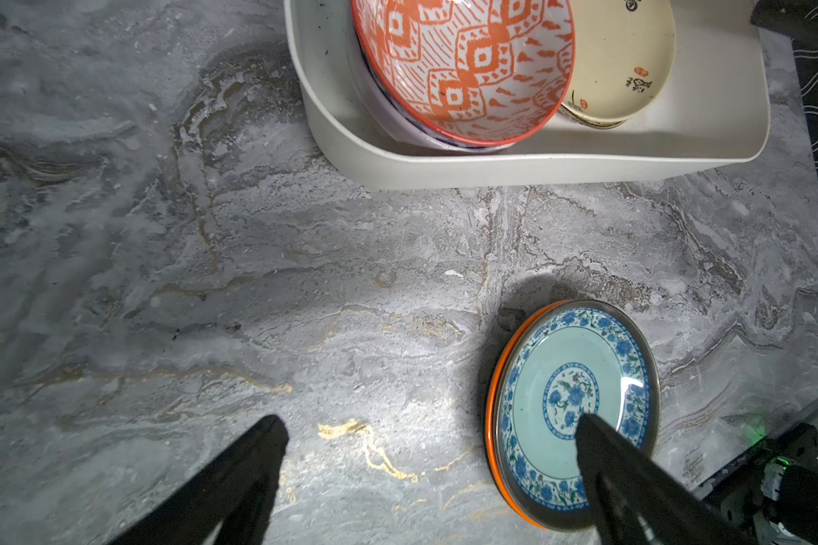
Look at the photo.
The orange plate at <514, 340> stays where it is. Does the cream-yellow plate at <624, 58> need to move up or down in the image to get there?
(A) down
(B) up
A
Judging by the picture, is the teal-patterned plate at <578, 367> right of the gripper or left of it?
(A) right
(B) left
A
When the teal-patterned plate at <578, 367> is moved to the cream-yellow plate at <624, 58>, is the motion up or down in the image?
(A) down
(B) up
B
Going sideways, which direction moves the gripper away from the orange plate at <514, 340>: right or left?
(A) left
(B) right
A
